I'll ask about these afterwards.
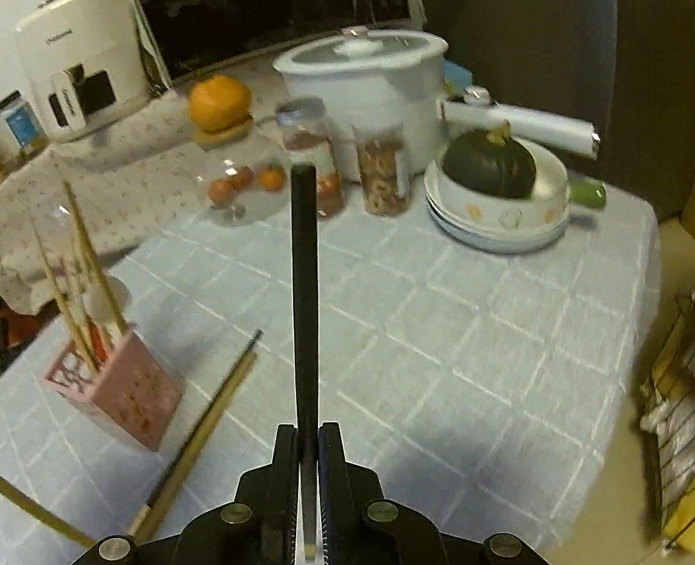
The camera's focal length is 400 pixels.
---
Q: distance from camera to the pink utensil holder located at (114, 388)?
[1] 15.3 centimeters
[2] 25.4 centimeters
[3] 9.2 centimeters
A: 2
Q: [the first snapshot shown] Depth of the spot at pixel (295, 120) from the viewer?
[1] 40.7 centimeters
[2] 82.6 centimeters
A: 1
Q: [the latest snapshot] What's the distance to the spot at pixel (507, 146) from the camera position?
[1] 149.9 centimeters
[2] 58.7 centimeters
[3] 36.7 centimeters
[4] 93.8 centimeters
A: 3
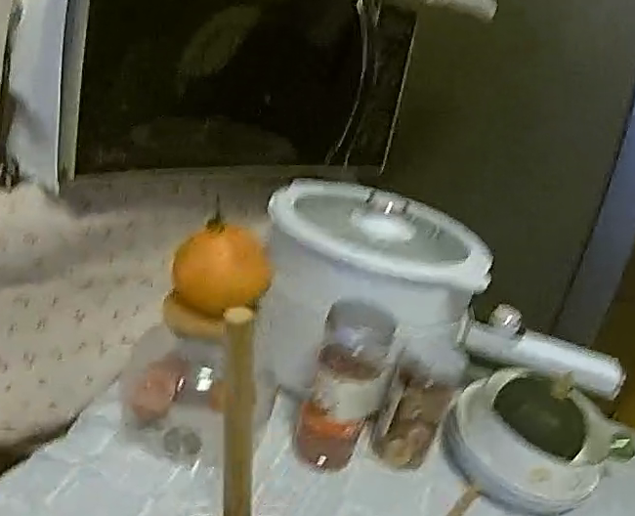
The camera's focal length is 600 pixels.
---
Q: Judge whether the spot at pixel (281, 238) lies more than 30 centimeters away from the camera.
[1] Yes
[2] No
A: 1
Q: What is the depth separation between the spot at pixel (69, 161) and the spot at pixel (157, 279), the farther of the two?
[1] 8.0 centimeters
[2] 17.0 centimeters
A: 2
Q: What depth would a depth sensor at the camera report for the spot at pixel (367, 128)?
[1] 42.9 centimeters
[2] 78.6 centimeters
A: 2
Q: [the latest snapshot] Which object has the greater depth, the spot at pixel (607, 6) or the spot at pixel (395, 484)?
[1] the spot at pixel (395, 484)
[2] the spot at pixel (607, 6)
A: 2
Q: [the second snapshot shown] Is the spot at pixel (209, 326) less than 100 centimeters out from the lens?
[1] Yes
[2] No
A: 1
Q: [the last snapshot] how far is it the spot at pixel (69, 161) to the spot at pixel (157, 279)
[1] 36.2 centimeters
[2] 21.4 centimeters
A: 2
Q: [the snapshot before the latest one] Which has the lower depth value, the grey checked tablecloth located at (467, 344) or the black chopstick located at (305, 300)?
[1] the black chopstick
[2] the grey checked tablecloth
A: 1
